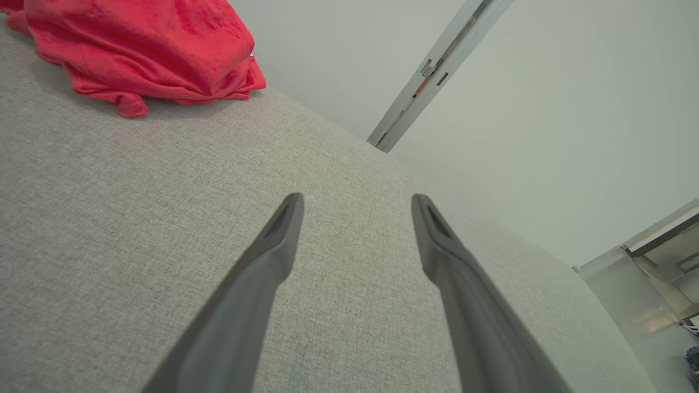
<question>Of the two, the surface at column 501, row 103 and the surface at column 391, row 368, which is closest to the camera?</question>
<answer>surface at column 391, row 368</answer>
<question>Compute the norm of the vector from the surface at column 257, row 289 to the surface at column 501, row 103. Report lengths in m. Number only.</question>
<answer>0.766</answer>
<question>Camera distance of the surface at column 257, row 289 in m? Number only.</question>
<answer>0.069</answer>
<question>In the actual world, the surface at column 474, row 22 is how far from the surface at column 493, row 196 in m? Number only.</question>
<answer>0.511</answer>
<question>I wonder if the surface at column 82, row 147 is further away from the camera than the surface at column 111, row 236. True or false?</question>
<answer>true</answer>
